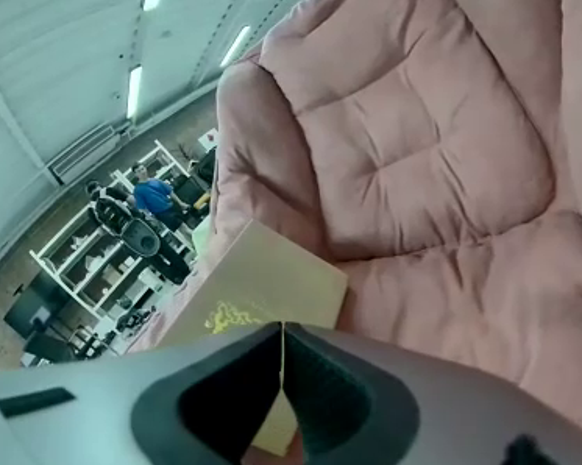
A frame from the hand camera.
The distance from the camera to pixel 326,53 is 342 millimetres.
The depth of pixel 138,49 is 2423 millimetres.
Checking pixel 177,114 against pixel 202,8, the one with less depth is pixel 202,8.
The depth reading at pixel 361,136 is 370 millimetres.
